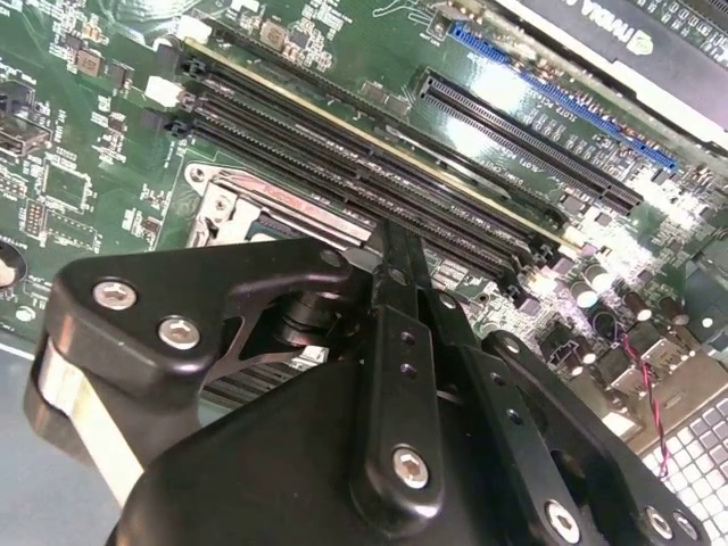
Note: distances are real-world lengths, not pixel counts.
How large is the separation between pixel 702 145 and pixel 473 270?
99 mm

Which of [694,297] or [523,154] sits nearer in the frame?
[523,154]

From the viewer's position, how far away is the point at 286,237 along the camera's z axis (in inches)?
7.05

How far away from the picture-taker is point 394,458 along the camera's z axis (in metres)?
0.063

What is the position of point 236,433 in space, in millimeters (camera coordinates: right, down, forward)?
(-18, 23, 64)

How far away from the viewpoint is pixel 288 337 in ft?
0.354

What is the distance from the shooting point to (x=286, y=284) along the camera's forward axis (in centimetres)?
9.7

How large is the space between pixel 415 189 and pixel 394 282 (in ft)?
0.215

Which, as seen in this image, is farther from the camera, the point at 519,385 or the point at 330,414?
the point at 519,385

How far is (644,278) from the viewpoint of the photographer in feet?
0.616

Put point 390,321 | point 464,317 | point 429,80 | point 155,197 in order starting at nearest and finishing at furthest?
1. point 390,321
2. point 464,317
3. point 429,80
4. point 155,197

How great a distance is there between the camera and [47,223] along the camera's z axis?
7.27 inches

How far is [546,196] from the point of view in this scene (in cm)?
17.2

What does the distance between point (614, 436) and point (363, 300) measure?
6.4 centimetres

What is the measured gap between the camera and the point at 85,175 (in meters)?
0.174

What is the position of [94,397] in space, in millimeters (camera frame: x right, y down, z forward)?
(-39, 19, 66)

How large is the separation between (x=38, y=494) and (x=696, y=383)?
268 mm
